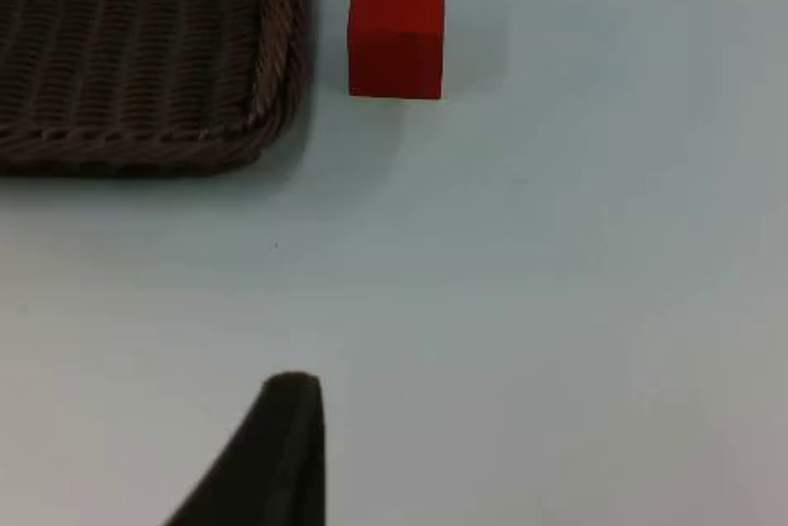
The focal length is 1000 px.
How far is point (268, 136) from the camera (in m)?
0.44
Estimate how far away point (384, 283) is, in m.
0.45
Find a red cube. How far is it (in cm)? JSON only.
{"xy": [397, 4], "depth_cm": 49.7}
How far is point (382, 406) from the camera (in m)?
0.41
